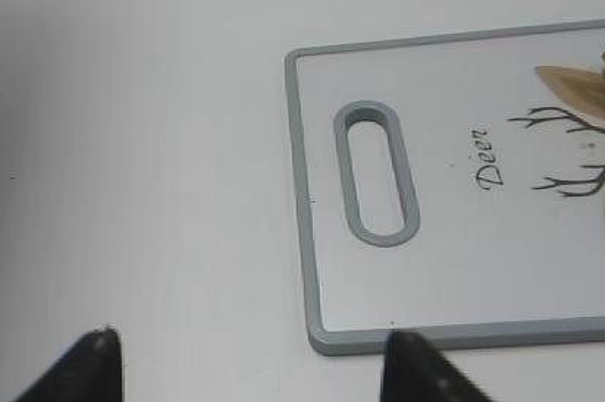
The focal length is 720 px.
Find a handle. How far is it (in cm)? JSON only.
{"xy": [361, 112], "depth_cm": 45.0}
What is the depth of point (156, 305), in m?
0.38
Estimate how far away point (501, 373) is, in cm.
34.5
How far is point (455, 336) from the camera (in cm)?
35.0
